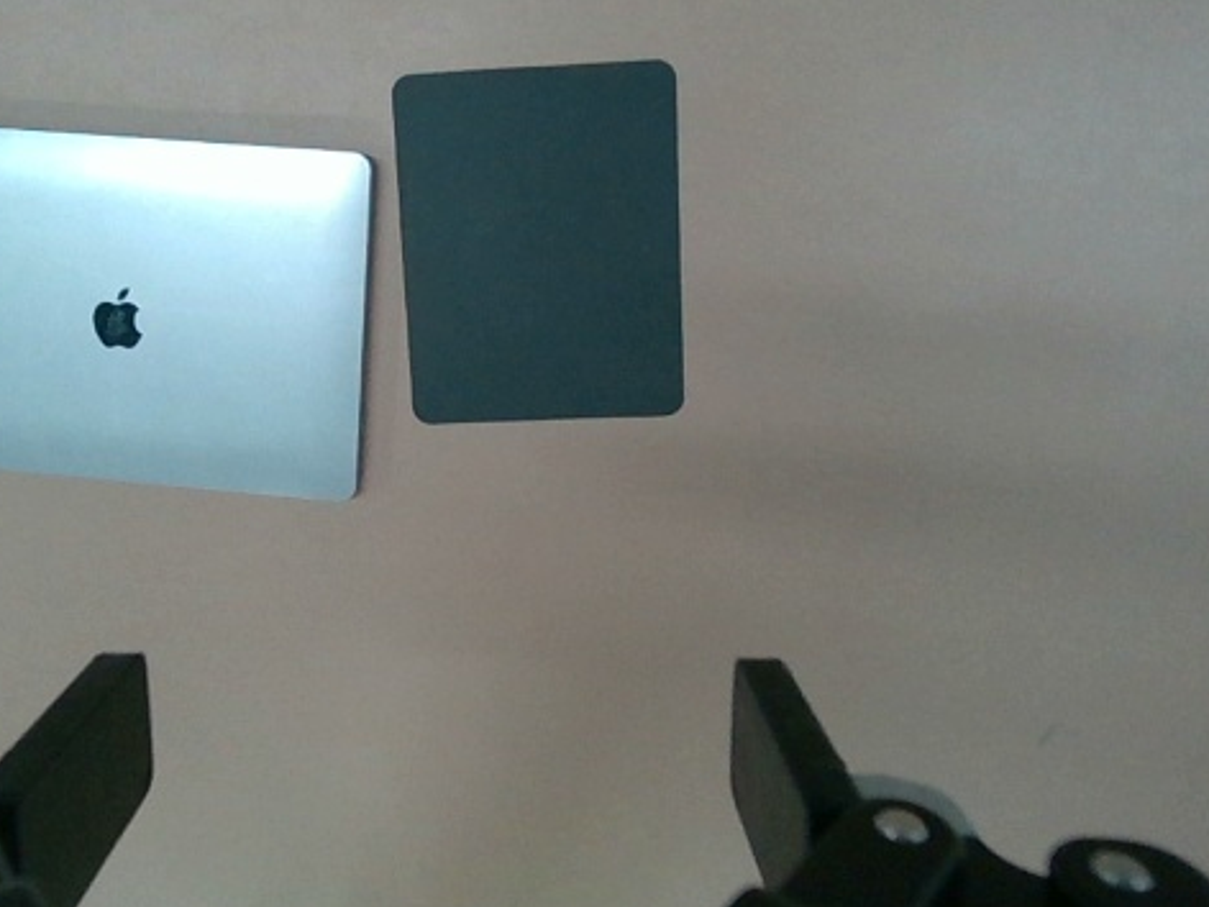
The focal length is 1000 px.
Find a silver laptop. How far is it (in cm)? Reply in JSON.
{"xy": [111, 308], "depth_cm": 60.1}
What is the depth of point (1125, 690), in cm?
61.4
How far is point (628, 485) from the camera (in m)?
0.609
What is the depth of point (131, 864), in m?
0.673
